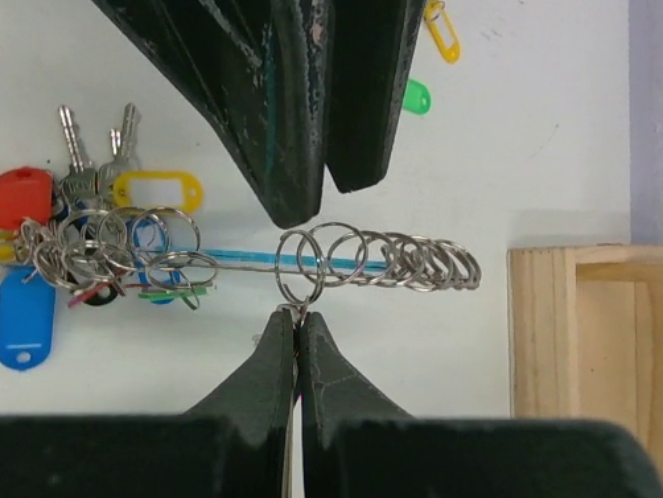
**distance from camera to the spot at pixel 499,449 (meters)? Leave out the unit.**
0.033

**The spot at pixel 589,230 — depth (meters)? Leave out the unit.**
0.525

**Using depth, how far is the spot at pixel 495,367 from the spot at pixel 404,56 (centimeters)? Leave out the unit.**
37.1

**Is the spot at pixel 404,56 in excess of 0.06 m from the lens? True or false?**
true

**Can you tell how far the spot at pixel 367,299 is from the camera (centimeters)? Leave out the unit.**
34.8

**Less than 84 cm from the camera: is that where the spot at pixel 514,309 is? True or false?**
true

